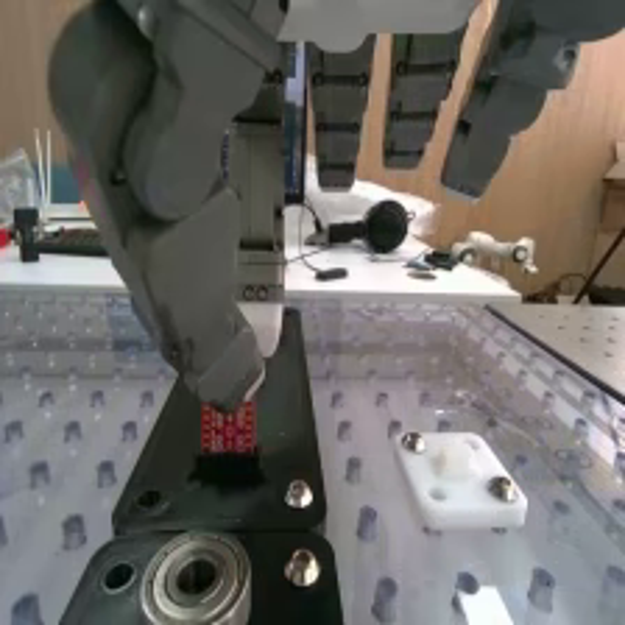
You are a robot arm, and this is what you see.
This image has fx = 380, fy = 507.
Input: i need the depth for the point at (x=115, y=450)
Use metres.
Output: 0.162 m
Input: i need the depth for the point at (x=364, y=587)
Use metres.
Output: 0.115 m
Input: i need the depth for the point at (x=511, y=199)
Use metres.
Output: 2.666 m
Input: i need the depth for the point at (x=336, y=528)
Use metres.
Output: 0.134 m
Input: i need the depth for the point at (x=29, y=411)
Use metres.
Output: 0.183 m
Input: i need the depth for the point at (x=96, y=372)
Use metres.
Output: 0.220 m
